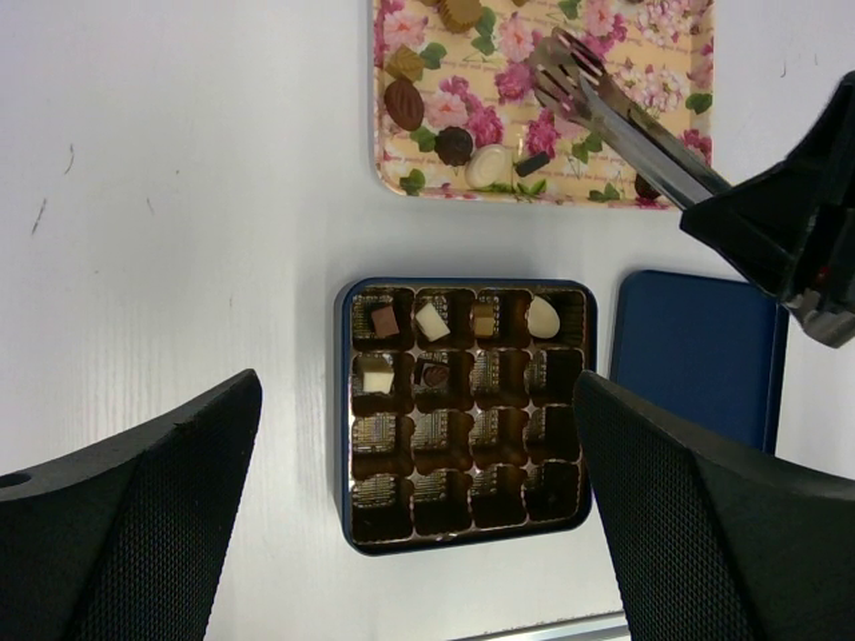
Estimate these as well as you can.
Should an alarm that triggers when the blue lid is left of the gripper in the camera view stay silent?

yes

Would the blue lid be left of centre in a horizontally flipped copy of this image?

yes

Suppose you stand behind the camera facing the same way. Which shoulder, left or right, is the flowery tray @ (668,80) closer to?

right

